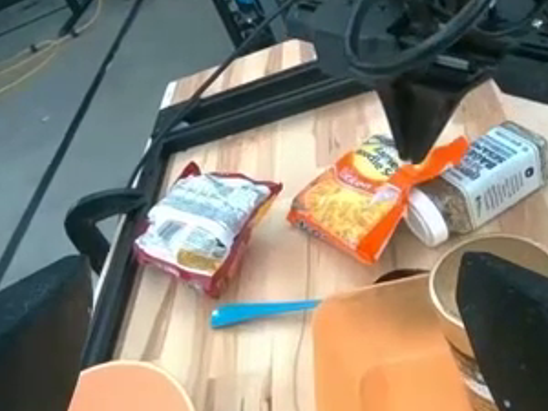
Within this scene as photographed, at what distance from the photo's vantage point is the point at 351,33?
0.960ft

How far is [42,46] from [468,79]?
4.495m

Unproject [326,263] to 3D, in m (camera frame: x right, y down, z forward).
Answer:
(0.041, 0.047, 0.488)

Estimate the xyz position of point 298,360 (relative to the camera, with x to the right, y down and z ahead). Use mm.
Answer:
(16, 110, 429)

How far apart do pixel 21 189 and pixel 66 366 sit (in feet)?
9.748

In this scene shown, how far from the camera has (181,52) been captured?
323.4 centimetres

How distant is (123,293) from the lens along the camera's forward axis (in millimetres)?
548

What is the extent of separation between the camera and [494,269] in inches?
3.95

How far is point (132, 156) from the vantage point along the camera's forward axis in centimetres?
260.9

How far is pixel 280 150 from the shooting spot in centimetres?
63.2

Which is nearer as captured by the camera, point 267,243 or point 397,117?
point 397,117

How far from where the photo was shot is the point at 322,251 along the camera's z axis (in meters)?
0.500

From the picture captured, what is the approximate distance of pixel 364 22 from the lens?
0.292 meters

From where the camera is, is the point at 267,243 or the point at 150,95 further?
the point at 150,95

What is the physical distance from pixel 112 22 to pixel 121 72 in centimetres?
94.3

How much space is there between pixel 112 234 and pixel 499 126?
16.74 inches

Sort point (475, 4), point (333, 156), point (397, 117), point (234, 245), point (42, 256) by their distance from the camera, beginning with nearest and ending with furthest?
point (475, 4), point (397, 117), point (234, 245), point (333, 156), point (42, 256)

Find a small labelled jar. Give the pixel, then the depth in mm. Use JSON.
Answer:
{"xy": [486, 172], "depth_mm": 433}
